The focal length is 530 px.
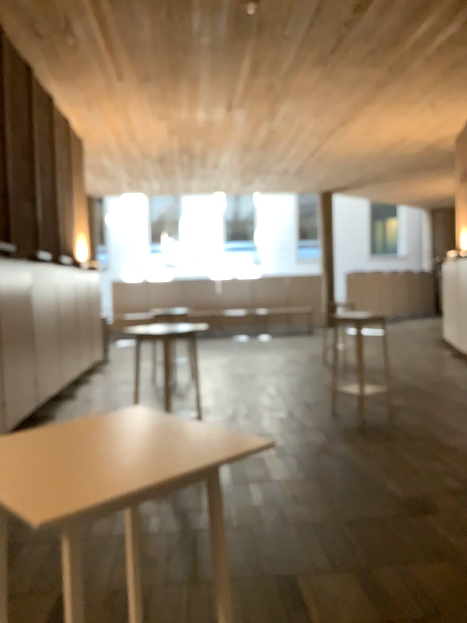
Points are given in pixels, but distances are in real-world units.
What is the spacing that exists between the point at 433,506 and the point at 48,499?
3.27 m

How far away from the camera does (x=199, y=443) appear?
1267 mm

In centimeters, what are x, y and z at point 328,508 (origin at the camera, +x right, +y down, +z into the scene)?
(65, 139, 358)

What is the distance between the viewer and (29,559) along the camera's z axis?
3.04 m

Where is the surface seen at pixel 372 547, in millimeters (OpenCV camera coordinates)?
(810, 1409, 3053)

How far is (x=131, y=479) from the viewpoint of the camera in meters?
1.06

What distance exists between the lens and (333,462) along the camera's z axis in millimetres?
4430

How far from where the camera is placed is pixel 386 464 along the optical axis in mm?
4363

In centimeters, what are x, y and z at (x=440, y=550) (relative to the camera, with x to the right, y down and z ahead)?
(119, 140, 300)

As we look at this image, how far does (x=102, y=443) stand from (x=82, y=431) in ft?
0.40

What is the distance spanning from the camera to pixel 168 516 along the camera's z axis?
350cm

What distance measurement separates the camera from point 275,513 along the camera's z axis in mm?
3529

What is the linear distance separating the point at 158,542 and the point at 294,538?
2.70 ft

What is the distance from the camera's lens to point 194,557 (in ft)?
9.83

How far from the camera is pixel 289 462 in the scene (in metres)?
4.44
